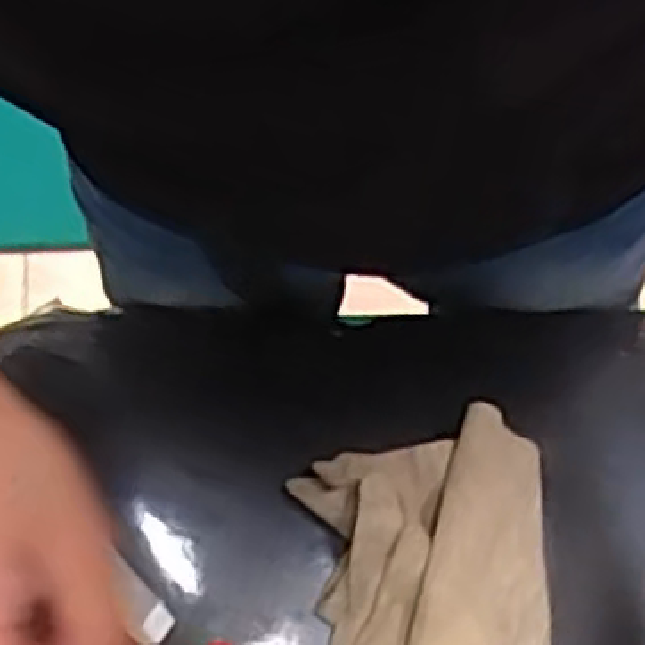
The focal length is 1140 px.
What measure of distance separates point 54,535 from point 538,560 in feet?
1.121

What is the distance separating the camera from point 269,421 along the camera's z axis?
66.6 centimetres

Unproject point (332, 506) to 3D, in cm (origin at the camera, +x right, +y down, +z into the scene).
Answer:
(0.5, 9.4, 57.3)

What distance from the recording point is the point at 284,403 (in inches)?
27.00

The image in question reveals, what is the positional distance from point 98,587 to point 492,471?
320mm

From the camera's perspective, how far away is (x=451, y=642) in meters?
0.533

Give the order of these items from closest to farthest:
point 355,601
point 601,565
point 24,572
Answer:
point 24,572 → point 355,601 → point 601,565

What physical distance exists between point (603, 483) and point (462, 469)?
0.112m

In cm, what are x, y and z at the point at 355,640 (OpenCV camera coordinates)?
(1.7, 15.8, 55.7)

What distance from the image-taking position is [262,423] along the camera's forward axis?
662 millimetres

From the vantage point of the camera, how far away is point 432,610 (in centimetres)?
53.9

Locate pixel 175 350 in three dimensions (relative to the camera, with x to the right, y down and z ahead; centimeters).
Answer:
(-9.3, 1.8, 71.5)

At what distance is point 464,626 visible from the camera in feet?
1.756

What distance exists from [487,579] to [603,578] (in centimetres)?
10.5

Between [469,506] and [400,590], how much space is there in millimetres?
54

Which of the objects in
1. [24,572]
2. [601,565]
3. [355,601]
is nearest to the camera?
[24,572]

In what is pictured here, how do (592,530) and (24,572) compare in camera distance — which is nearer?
(24,572)

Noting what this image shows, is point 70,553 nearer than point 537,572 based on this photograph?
Yes

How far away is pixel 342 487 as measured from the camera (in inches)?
22.58

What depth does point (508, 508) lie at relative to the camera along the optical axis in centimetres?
57.5

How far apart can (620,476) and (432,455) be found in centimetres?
12.2

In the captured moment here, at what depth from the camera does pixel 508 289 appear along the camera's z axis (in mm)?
652

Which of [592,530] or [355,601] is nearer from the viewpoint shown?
[355,601]
